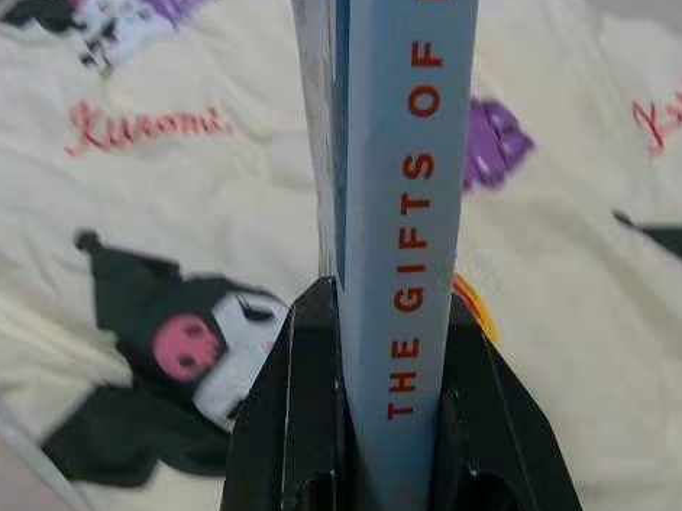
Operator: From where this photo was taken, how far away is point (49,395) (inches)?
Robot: 14.2 inches
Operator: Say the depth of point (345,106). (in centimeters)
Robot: 6.4 centimeters
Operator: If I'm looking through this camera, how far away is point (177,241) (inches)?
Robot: 16.1 inches
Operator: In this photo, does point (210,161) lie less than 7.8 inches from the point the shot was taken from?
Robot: no
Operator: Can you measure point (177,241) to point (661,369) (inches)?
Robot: 12.3 inches
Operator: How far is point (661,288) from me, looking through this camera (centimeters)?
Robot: 39.5 centimeters
